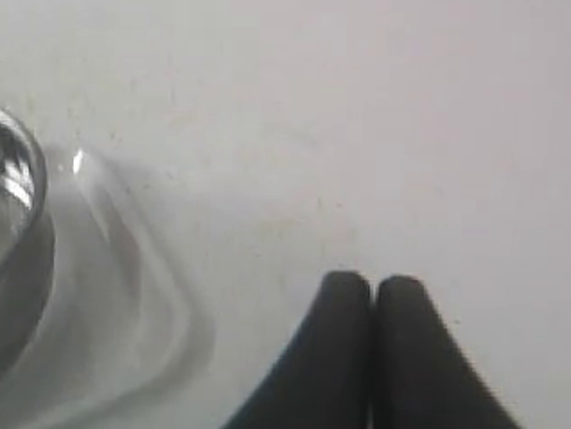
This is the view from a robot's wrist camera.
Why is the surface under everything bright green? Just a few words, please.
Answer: It's not green; it's whitish.
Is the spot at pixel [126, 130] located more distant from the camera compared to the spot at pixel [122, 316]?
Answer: Yes.
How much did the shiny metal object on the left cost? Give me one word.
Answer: Unknown
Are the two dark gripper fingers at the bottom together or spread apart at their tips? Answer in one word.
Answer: Together
